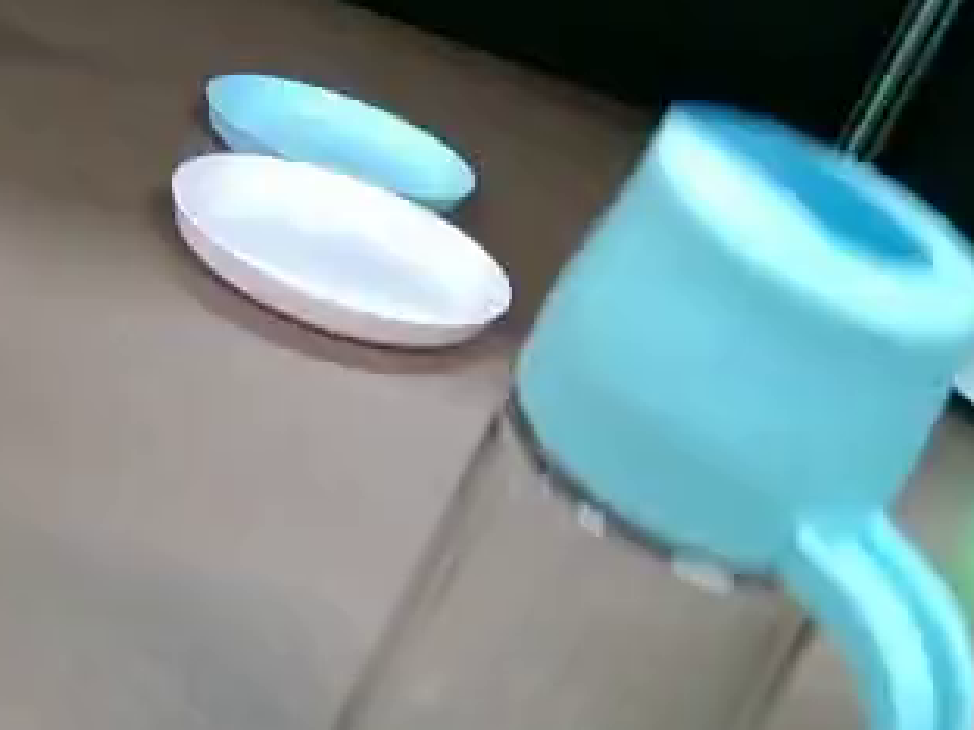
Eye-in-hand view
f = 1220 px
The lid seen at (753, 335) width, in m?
The estimated width of the lid seen at (753, 335) is 0.060 meters.
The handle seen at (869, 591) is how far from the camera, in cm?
The camera sees the handle seen at (869, 591) at a depth of 18.0 centimeters.
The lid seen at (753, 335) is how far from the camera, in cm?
Measured from the camera, the lid seen at (753, 335) is 17.4 centimeters away.
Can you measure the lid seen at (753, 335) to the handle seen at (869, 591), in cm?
The estimated distance from the handle seen at (869, 591) to the lid seen at (753, 335) is 4.3 centimeters.
